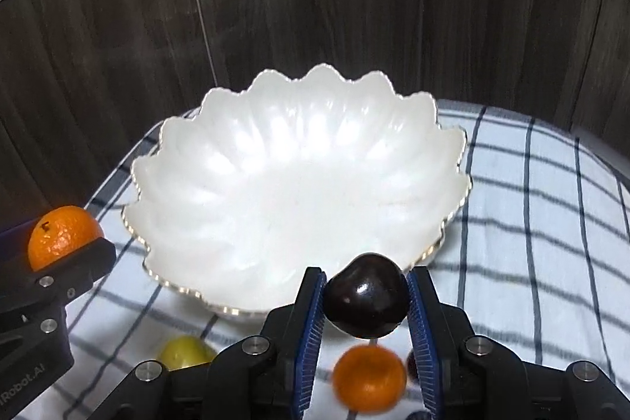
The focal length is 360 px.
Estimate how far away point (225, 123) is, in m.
0.36
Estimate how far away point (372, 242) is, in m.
0.29
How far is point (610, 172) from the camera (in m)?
0.35
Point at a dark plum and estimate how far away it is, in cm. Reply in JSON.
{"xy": [365, 295], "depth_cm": 10.5}
